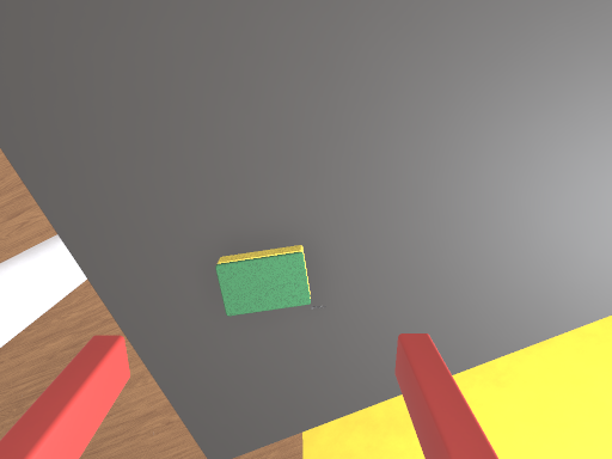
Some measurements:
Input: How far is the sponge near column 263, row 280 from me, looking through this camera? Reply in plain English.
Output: The distance between the lens and the sponge near column 263, row 280 is 41.8 cm.
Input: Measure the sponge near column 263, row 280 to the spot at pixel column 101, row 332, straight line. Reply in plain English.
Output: Taking depth into account, the sponge near column 263, row 280 and the spot at pixel column 101, row 332 are 97.0 cm apart.
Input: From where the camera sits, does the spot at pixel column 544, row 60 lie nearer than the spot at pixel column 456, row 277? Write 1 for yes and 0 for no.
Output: 1
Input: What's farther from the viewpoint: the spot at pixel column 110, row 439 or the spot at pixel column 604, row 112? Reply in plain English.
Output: Of the spot at pixel column 110, row 439 and the spot at pixel column 604, row 112, the more remote from the camera is the spot at pixel column 110, row 439.
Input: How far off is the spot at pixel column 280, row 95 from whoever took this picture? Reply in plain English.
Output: The camera is separated from the spot at pixel column 280, row 95 by 39.1 cm.
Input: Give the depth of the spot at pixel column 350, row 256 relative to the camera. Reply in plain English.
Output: The camera depth at the spot at pixel column 350, row 256 is 44.4 cm.
